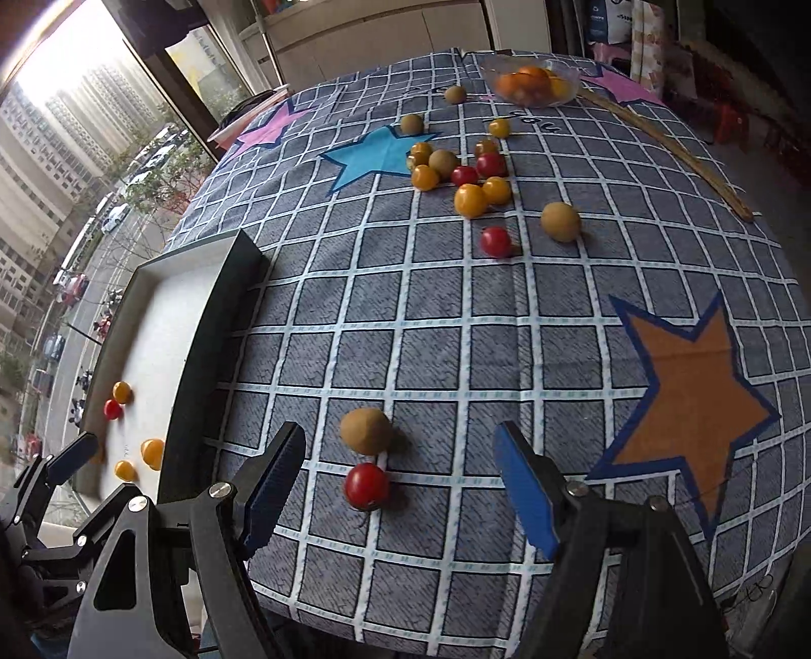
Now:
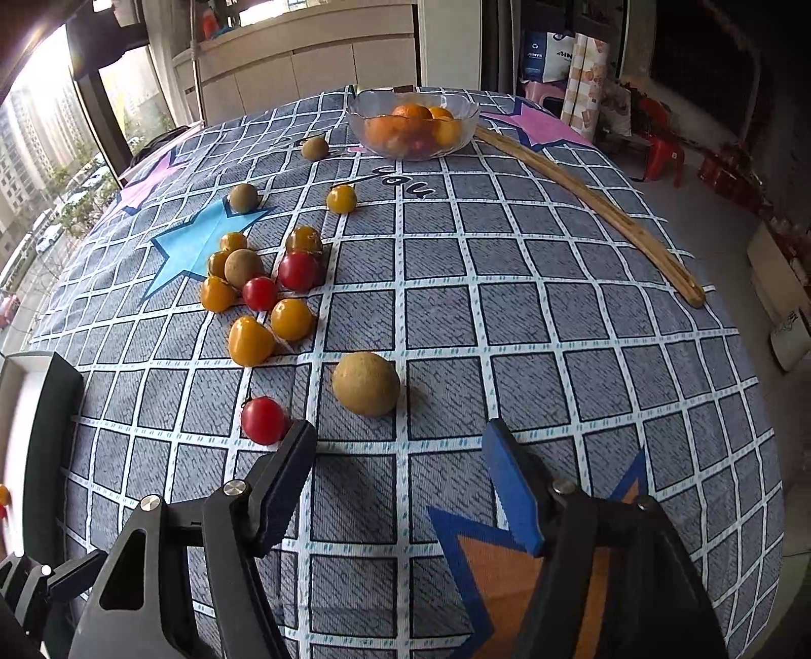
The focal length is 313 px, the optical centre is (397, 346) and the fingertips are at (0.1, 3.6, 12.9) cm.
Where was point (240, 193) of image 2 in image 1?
[410, 119]
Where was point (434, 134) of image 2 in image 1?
[551, 89]
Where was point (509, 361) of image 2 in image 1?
[635, 226]
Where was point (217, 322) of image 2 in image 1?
[426, 196]
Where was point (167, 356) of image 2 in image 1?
[382, 219]
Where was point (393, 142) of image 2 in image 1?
[519, 93]
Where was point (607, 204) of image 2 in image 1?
[679, 148]
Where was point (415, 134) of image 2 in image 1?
[536, 88]
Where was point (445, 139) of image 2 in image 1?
[558, 93]
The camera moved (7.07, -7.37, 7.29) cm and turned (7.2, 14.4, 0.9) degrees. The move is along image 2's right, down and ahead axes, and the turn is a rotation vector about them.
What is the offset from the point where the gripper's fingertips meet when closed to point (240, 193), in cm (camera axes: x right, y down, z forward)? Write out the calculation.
Match in image 1: (410, 119)
Lens distortion: too large to triangulate
Depth by eye ≈ 21.0 cm
Right of the camera ≈ -12.9 cm
Down from the camera ≈ -12.5 cm
From the fingertips = (right, down, depth) − fingertips = (-12.9, -12.5, 21.0) − (0.1, 3.6, 12.9) = (-13.0, -16.1, 8.1) cm
Between the fingers? no
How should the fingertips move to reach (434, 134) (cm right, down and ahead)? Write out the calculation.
Match in image 1: (551, 89)
Lens distortion: too large to triangulate
Depth by eye ≈ 22.2 cm
Right of the camera ≈ 3.2 cm
Down from the camera ≈ -18.1 cm
From the fingertips = (right, down, depth) − fingertips = (3.2, -18.1, 22.2) − (0.1, 3.6, 12.9) = (3.1, -21.7, 9.3) cm
Between the fingers? no
